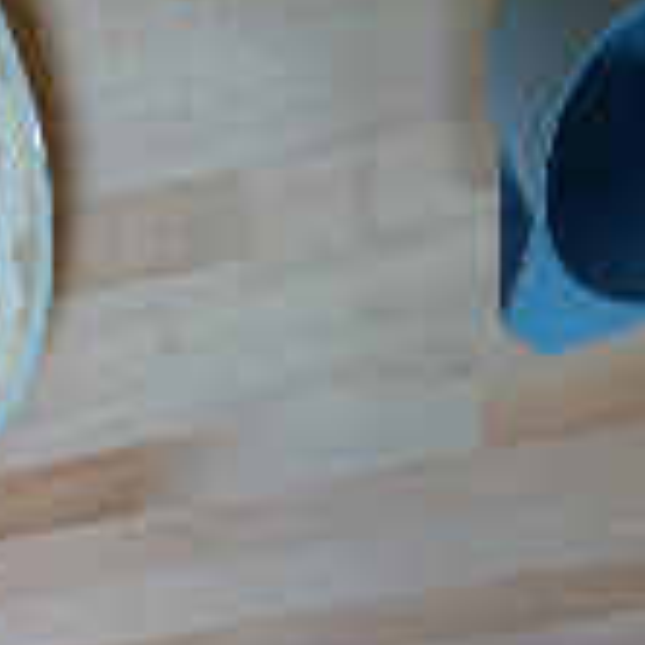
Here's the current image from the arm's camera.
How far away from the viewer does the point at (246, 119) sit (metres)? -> approximately 0.328 m
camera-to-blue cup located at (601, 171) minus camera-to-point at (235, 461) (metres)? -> approximately -0.064 m
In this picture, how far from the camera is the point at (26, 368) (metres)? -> approximately 0.344 m
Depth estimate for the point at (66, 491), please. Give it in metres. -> approximately 0.391 m
